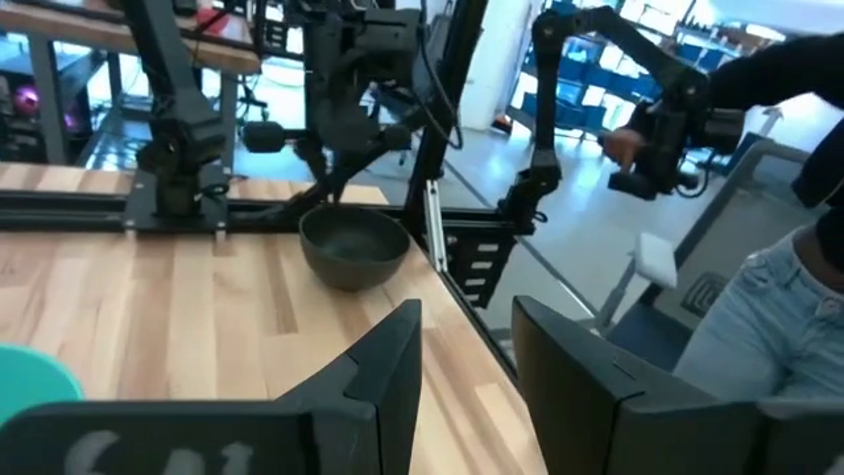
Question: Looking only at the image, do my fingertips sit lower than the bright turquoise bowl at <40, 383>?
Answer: No

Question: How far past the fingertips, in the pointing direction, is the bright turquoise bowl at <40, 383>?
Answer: 97 mm

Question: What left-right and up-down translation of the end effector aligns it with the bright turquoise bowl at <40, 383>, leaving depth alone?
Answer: Left 226 mm / down 99 mm

